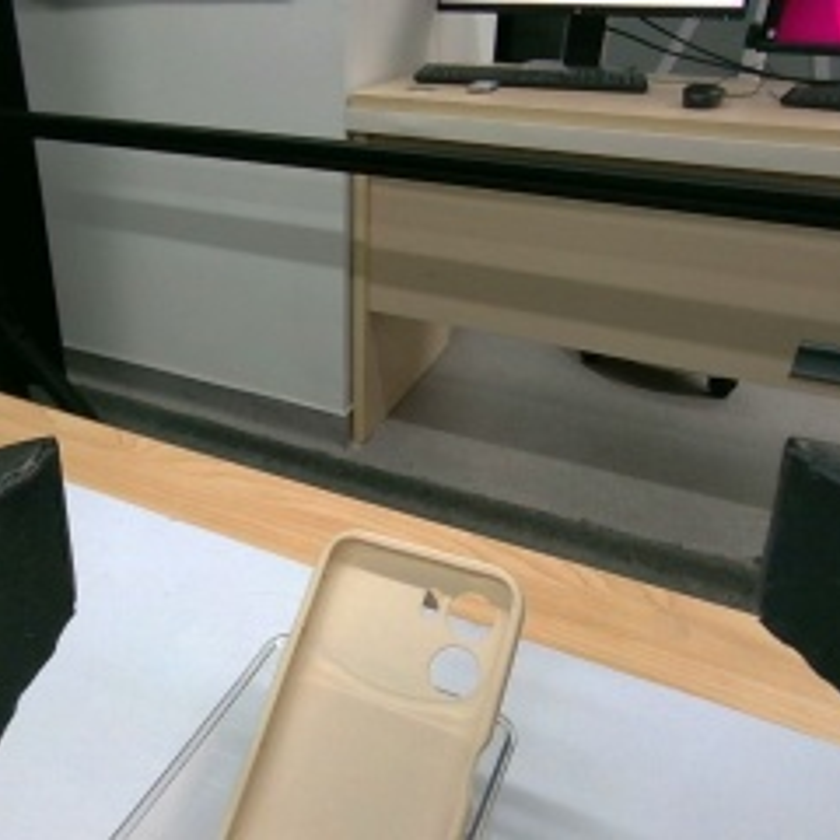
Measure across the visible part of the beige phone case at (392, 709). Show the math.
Real size ≈ 7.9 cm
Edge pixels: (278, 676), (487, 737)
Apparent size = √((487 − 278)² + (737 − 676)²) = 218 px
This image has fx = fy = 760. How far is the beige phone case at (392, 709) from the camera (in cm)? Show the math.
Depth = focal length × real size / apparent size = 760 × 7.9 / 218 = 27.5 cm
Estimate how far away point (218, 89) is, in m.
1.435
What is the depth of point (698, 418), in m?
1.859
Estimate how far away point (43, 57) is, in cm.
158.8
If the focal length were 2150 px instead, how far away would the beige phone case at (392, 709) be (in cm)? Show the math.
Depth = focal length × real size / apparent size = 2150 × 7.9 / 218 = 77.9 cm
